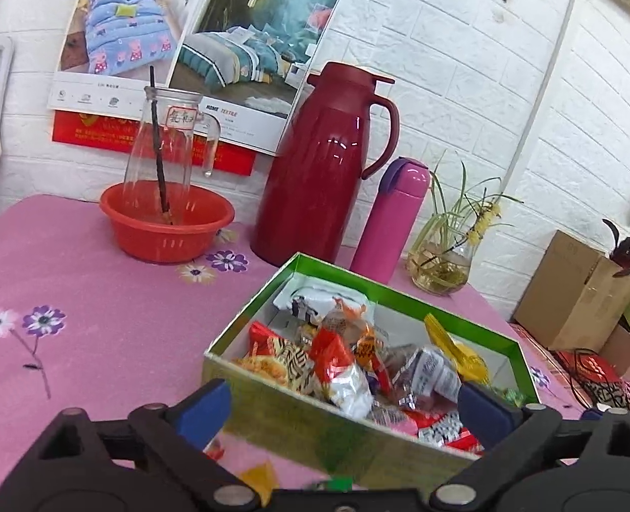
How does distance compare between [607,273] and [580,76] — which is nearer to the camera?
[580,76]

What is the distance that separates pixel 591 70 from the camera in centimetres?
57.6

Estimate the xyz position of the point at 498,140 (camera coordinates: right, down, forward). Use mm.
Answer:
(342, -228, 632)

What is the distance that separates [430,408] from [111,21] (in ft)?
2.090

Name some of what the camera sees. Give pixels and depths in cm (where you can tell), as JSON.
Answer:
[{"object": "red bowl", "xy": [167, 223]}, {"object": "pink flowered worktop", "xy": [84, 314], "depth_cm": 31.5}, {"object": "pink flask", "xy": [389, 213], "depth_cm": 49.3}, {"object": "green box", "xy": [336, 435], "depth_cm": 22.1}, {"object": "red jug", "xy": [331, 168], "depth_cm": 49.4}]

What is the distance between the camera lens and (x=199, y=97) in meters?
0.418

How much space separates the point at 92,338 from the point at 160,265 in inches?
6.34

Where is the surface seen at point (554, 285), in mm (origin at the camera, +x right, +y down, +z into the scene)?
(537, 55, 724)

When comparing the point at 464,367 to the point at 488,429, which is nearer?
the point at 488,429

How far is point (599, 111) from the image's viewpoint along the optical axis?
0.622m

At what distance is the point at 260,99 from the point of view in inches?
20.51

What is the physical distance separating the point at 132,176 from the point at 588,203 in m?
0.931

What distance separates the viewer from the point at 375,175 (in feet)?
2.074

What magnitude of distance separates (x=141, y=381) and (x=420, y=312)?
11.34 inches

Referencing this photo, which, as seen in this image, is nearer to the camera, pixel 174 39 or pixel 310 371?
pixel 310 371

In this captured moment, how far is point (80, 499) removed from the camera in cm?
4.8

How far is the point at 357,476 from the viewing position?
233mm

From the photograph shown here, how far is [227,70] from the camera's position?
493mm
